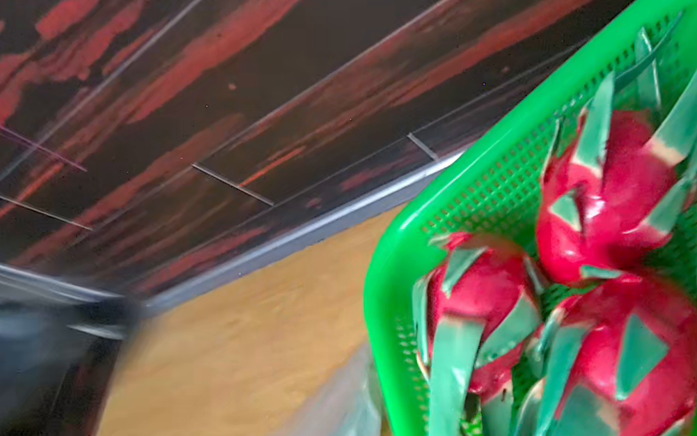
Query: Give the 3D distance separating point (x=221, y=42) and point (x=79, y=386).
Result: 26.4 inches.
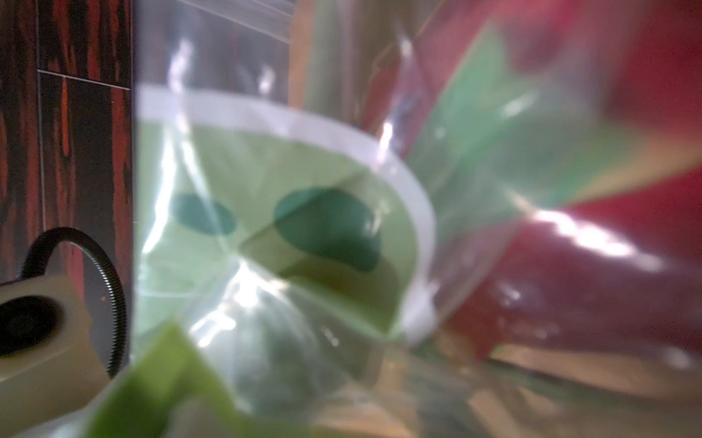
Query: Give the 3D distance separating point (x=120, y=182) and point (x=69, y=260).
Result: 6.0 inches.
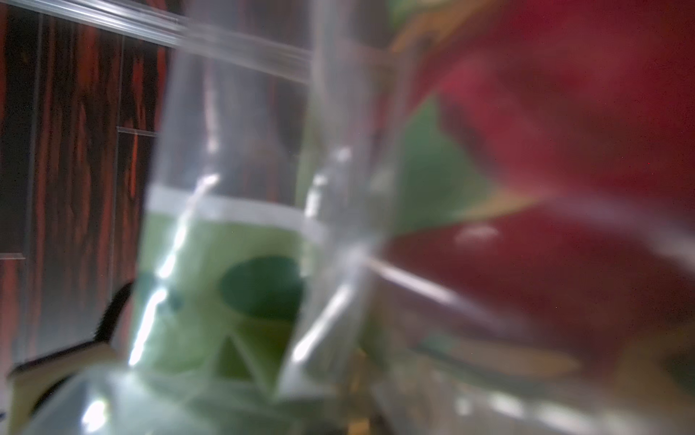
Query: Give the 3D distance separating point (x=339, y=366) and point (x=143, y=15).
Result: 26.1 inches.
